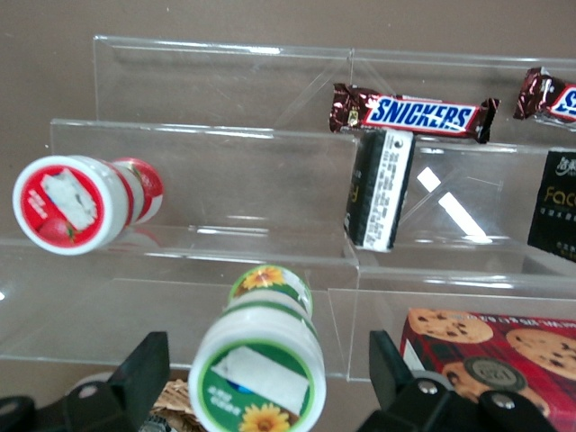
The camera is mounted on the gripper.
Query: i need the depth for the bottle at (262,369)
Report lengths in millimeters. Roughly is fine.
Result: 132 mm
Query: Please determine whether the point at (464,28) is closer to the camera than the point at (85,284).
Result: no
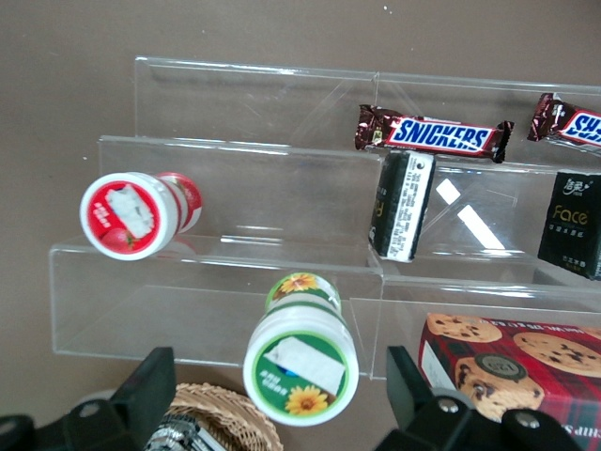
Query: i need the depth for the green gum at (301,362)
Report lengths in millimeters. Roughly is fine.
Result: 167 mm
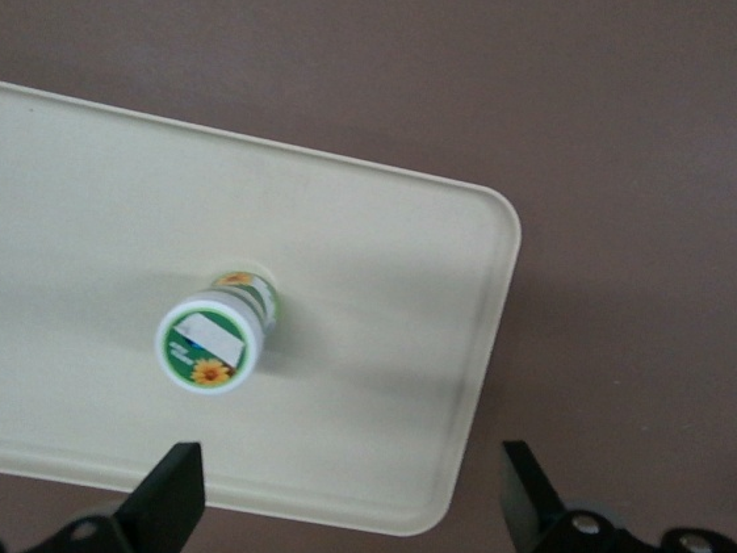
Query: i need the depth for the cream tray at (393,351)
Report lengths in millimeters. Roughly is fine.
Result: 365 mm
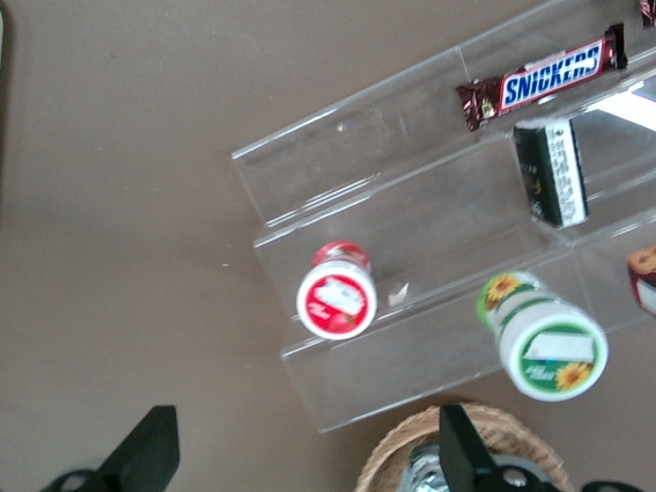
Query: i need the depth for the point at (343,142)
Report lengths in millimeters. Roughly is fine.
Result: 450 mm
